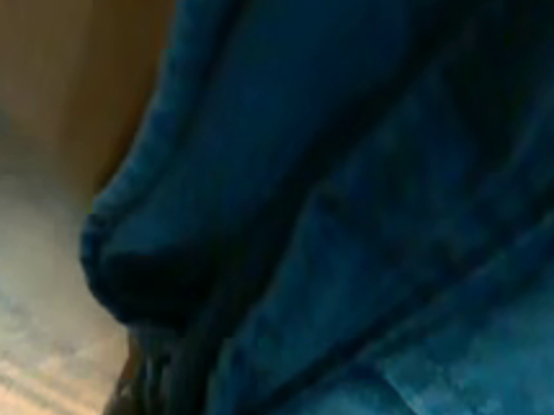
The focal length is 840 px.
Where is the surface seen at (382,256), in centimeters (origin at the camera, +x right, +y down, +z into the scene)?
(1.0, 0.5, 8.8)

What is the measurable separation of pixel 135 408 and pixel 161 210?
0.079 feet

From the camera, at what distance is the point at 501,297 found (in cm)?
9.4

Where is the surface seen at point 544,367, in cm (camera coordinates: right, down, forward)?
(3.1, 1.8, 10.3)

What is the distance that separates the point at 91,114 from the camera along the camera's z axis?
0.08 m

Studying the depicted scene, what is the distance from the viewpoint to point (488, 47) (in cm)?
7.9

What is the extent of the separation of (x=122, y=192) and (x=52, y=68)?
0.01 m

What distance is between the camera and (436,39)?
7.7cm

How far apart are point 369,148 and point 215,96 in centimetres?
1.6

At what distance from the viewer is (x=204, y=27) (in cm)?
7.0

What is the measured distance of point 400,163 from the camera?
8.3cm

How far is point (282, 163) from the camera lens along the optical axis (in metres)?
0.08

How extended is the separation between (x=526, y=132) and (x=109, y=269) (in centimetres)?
4.3

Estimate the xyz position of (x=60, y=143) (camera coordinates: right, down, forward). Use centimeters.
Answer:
(-2.1, -0.6, 8.0)

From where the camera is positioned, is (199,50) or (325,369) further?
(325,369)

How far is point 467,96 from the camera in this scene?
0.08 metres

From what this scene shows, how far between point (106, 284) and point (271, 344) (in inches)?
0.73

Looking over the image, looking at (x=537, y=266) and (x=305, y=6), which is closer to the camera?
(x=305, y=6)

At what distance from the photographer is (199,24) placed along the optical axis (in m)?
0.07
